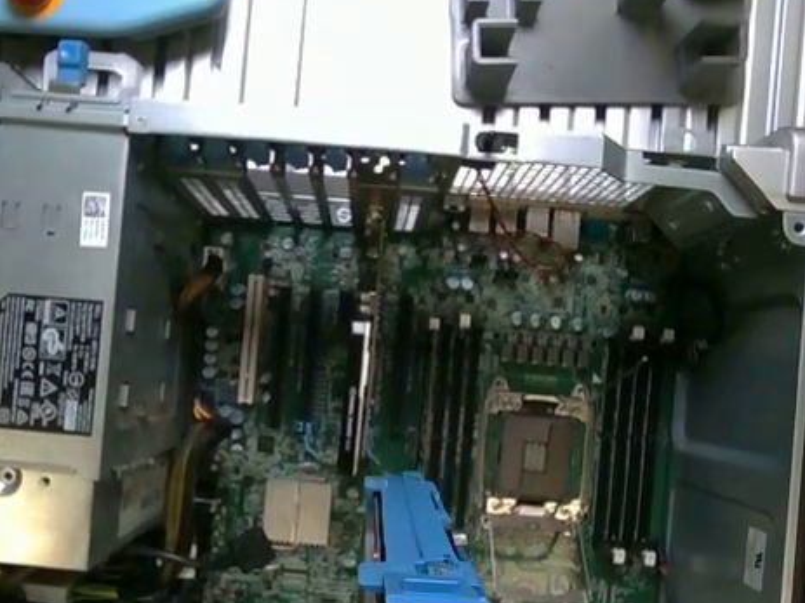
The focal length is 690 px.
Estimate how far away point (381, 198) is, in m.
0.384
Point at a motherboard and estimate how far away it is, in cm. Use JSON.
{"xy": [489, 357], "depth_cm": 46.7}
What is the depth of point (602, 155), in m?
0.317
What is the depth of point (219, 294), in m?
0.468
